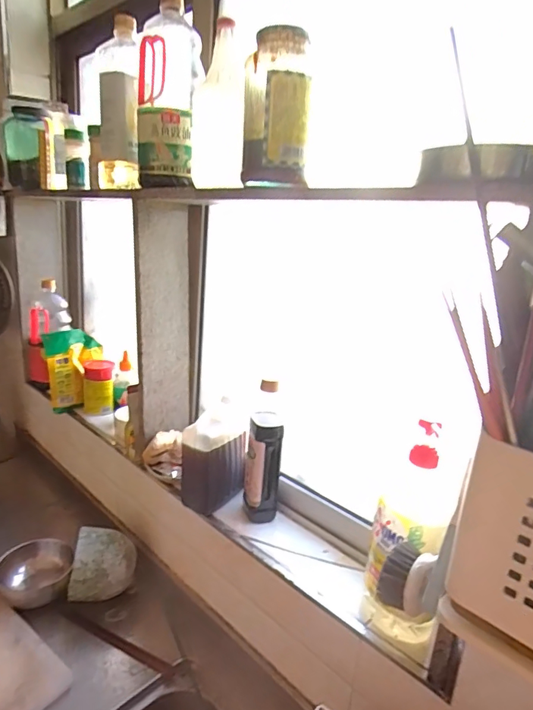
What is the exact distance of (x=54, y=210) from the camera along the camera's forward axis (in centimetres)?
120.9

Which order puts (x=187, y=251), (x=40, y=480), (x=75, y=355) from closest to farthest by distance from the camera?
1. (x=187, y=251)
2. (x=75, y=355)
3. (x=40, y=480)

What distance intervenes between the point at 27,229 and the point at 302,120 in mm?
1010

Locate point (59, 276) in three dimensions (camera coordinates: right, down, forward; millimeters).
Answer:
(-607, -232, 1320)

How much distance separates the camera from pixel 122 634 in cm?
79.3

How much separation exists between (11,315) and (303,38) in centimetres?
110.2

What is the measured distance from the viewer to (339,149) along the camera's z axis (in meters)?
0.677

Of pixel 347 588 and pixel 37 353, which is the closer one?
pixel 347 588

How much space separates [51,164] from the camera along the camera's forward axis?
0.983 meters

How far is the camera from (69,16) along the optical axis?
109.6cm

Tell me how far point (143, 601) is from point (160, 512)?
160mm

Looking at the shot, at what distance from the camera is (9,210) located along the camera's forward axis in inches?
47.91

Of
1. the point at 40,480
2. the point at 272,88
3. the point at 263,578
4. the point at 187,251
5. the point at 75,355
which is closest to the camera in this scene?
the point at 272,88

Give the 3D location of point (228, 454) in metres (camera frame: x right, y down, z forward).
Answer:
(-0.065, 0.168, 0.761)

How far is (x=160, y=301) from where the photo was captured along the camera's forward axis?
831 millimetres

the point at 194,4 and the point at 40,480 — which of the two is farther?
the point at 40,480

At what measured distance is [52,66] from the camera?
3.963 feet

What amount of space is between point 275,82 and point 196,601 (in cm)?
80.6

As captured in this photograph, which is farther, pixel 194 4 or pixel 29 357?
pixel 29 357

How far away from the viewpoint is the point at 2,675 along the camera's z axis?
66.8 centimetres

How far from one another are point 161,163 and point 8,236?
0.779 m

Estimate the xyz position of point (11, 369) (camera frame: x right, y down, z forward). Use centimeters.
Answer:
(-74.7, 4.3, 131.6)

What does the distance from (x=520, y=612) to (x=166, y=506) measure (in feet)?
2.418
